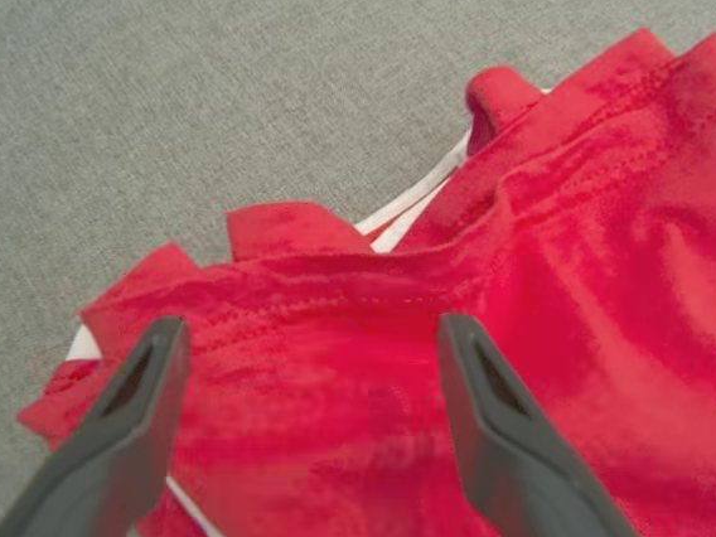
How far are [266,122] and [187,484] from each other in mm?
116

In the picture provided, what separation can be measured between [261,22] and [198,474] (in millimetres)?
156

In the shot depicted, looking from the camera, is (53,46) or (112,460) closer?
(112,460)

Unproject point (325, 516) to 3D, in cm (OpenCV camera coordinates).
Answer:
(-0.7, 5.7, 14.2)

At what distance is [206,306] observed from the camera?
0.480 feet

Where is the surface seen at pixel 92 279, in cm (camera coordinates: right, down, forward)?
(-8.0, 0.3, 18.0)

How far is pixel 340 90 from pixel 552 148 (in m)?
0.08

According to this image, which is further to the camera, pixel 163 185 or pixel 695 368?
pixel 163 185

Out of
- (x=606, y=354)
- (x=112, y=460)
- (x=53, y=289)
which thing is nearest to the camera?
(x=112, y=460)

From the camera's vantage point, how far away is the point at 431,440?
14.3cm

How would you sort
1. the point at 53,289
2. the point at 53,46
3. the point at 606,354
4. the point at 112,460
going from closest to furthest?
the point at 112,460
the point at 606,354
the point at 53,289
the point at 53,46

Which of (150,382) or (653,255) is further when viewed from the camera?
(653,255)

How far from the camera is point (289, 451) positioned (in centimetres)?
14.3

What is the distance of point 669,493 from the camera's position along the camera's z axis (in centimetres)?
14.0

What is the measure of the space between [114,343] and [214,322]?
1.21 inches

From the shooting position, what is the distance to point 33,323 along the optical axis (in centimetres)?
17.6

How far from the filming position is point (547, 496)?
75 millimetres

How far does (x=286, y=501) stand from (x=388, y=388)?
0.115 feet

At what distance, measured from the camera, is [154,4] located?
0.22 meters

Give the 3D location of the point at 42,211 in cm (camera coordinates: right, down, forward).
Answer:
(-10.0, -1.8, 18.7)

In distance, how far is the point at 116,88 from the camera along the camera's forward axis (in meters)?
0.20

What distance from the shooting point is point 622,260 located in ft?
0.52

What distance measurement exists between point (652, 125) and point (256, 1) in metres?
0.14
